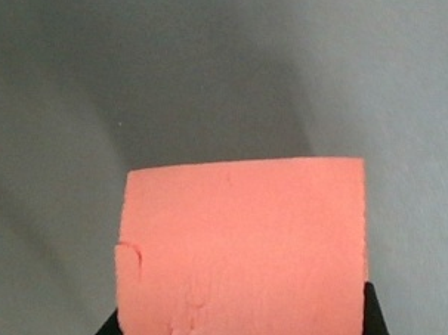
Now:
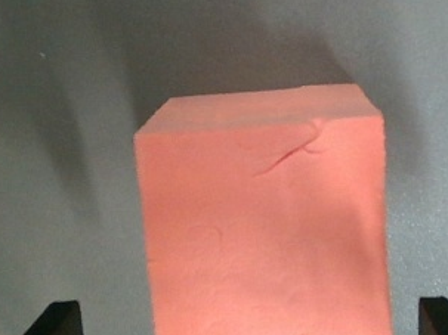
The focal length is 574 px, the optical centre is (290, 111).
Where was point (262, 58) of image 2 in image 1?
[284, 87]
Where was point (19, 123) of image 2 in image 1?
[110, 177]
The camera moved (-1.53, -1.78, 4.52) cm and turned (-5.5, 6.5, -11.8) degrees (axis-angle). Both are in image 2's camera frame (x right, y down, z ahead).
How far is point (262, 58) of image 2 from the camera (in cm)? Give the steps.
In image 1: (284, 87)
Lens distortion: small
Corrected for the turn = (284, 87) rotated by (5.5, -6.5, 11.8) degrees = (229, 24)
Disparity in y = 24 − 58 = -34 px
Pixels from centre = 24 − 111 = -87 px
Depth = (focal length × move down − pixels from centre × move ahead) / disparity = (574 × (-1.78) − (-87) × 4.52) / (-34) = (-1021.72 − (-393.24)) / (-34) = -628.48 / (-34) = 18.5 cm
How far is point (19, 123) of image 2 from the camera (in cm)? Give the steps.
In image 1: (110, 177)
Lens distortion: small
Corrected for the turn = (110, 177) rotated by (5.5, -6.5, 11.8) degrees = (32, 77)
Disparity in y = 77 − 123 = -46 px
Pixels from centre = 77 − 111 = -34 px
Depth = (focal length × move down − pixels from centre × move ahead) / disparity = (574 × (-1.78) − (-34) × 4.52) / (-46) = (-1021.72 − (-153.68)) / (-46) = -868.04 / (-46) = 18.9 cm
